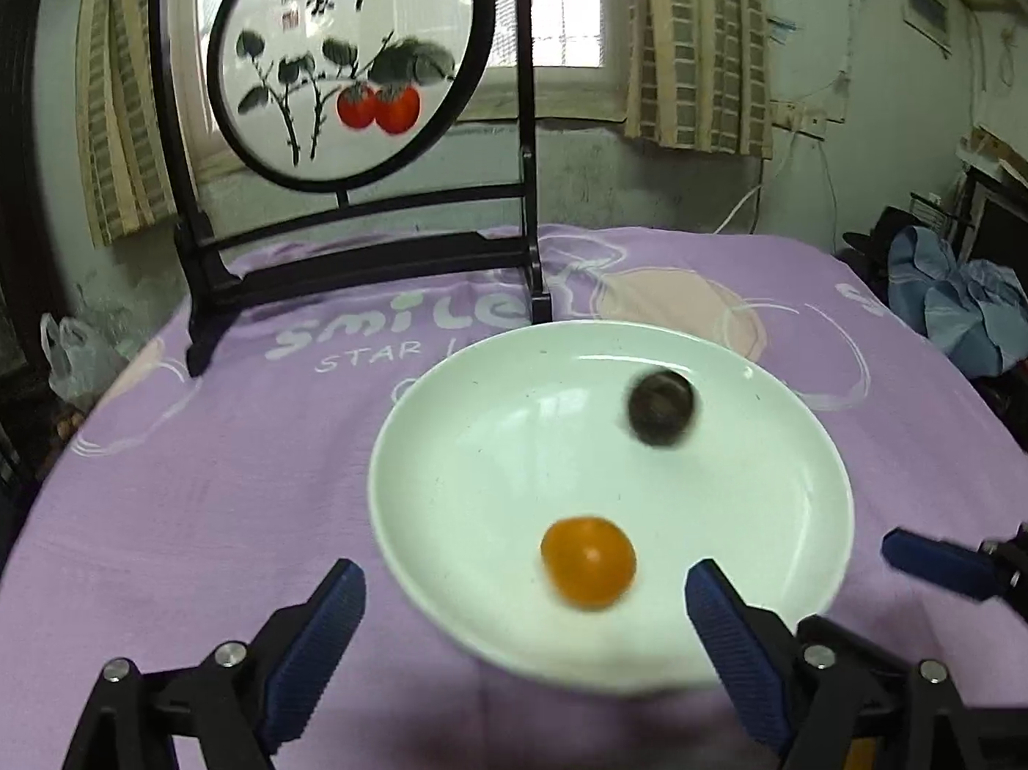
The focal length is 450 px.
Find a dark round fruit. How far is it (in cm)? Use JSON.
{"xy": [661, 408], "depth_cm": 24.0}
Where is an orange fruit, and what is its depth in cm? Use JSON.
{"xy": [588, 562], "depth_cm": 17.1}
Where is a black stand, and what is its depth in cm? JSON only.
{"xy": [348, 71], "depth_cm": 25.2}
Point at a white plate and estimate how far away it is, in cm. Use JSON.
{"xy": [480, 452], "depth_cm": 25.6}
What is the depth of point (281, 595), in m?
0.190
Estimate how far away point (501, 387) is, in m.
0.287
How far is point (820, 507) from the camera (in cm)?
19.8
